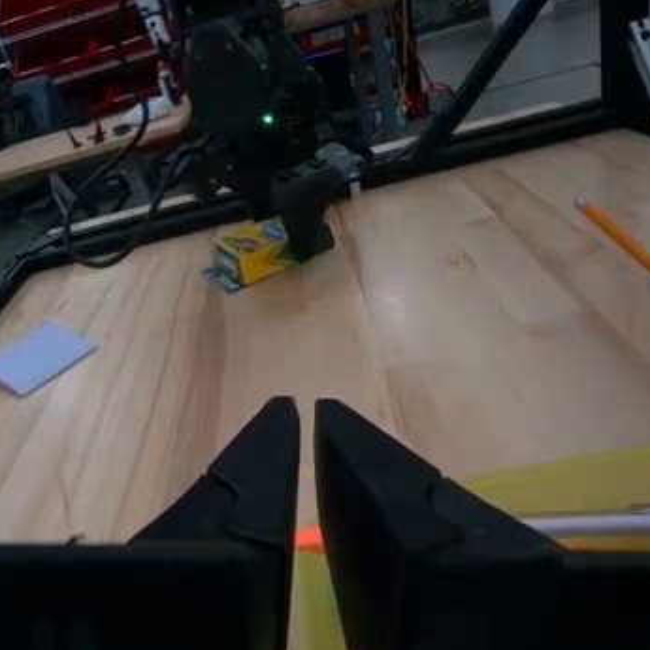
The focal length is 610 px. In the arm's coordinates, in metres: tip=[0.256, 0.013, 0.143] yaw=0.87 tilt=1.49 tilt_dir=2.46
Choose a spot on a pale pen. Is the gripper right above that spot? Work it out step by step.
Pale pen: pixel (632, 520)
Where the gripper would land: below the picture
Error right in the picture: about 0.107 m
Error up in the picture: about 0.097 m
Picture right, in the arm's axes = (cos(yaw), sin(yaw)) = (cos(0.87), sin(0.87)) = (0.645, 0.764)
Picture up, in the arm's axes = (-sin(yaw), cos(yaw)) = (-0.764, 0.645)
Move = error right * picture right + error up * picture up = 0.107 * (0.645, 0.764) + 0.097 * (-0.764, 0.645) = (-0.005, 0.144) m
Goal = tip + move = (0.256, 0.013) + (-0.005, 0.144) = (0.251, 0.157) m
Distance to move = sqrt((-0.005)^2 + 0.144^2) = 0.144 m
Lined up (within 0.02 m)? 0.144 >= 0.02, so no
